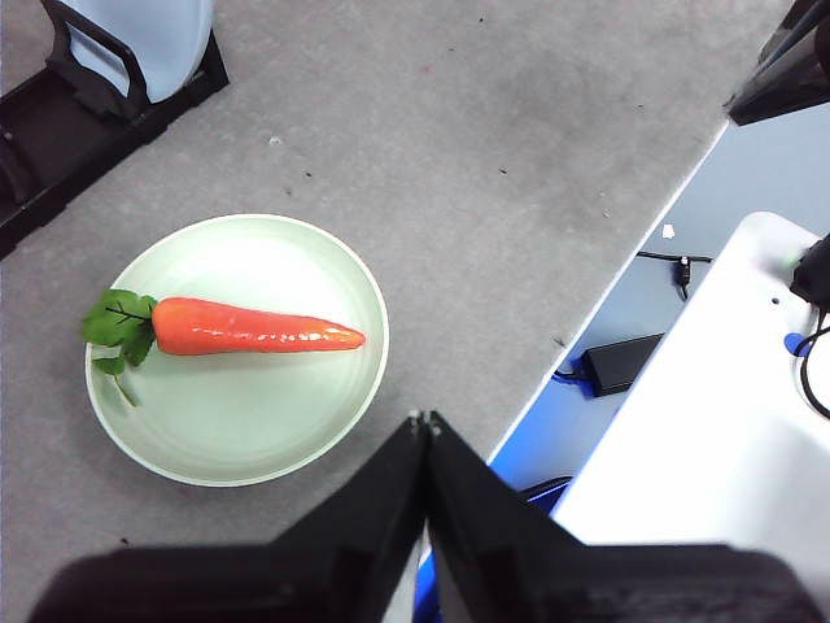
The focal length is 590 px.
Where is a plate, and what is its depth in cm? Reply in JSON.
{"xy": [228, 418], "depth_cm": 40.3}
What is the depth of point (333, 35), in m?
0.569
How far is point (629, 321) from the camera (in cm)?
130.8
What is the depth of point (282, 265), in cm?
45.0
